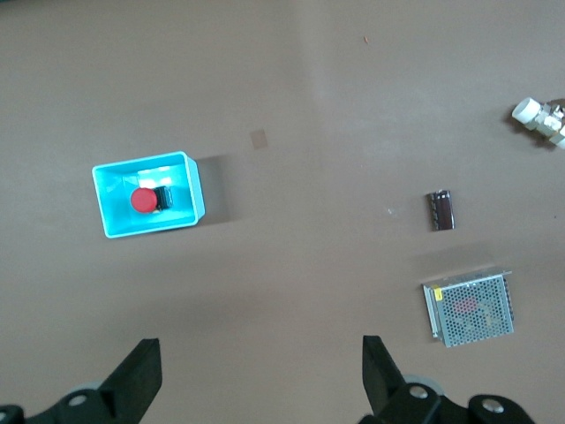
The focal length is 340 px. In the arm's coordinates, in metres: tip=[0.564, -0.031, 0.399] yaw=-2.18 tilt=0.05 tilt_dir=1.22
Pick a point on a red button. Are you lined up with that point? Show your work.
Red button: pixel (144, 198)
Spot straight below the gripper: (291, 228)
Gap right in the image ≈ -0.210 m
Gap up in the image ≈ 0.058 m
Image right, in the arm's axes = (cos(yaw), sin(yaw)) = (cos(-2.18), sin(-2.18)) = (-0.572, -0.820)
Image up, in the arm's axes = (-sin(yaw), cos(yaw)) = (0.820, -0.572)
Move = gap right × image right + gap up × image up = -0.210 × (-0.572, -0.820) + 0.058 × (0.820, -0.572) = (0.168, 0.139) m
Goal = tip + move = (0.564, -0.031) + (0.168, 0.139) = (0.732, 0.108) m
Length of the move = √(0.168² + 0.139²) = 0.218 m
Lined up (within 0.02 m)? 0.218 ≥ 0.02, so no
